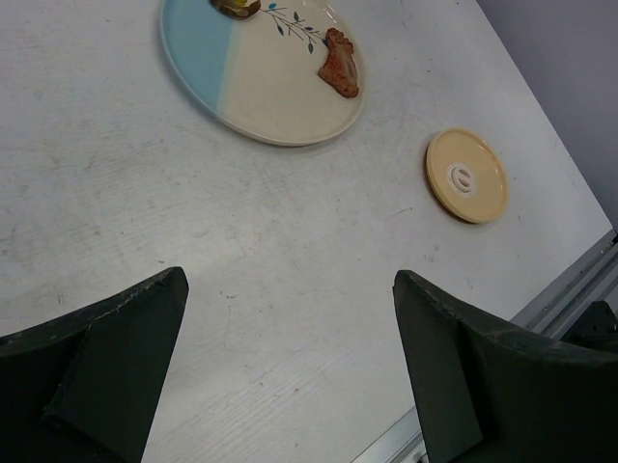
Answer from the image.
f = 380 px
[request] tool tip to the blue-and-cream plate at (249,69), distance please
1: 47 cm
2: 27 cm
3: 15 cm
[reply] 2
[request] Do you know how far the fingertips are from the tan lid at (468,180)?
1: 34 cm
2: 24 cm
[reply] 1
